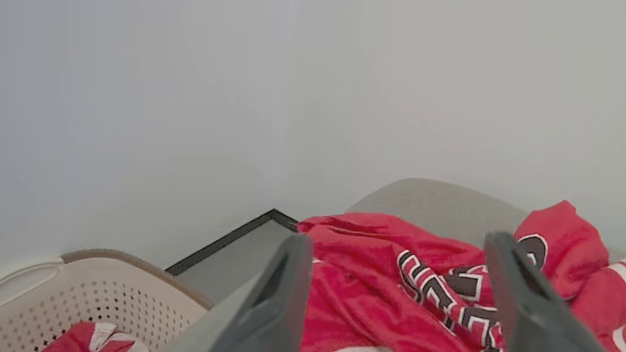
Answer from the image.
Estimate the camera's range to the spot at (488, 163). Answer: 64.8 centimetres
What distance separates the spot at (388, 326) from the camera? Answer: 27.8 centimetres
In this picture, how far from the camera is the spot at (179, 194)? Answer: 79.5 centimetres
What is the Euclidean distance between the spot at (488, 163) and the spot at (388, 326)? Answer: 45.0 centimetres
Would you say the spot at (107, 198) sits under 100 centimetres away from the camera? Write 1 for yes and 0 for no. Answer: 1
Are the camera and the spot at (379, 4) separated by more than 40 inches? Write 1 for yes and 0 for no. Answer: 0
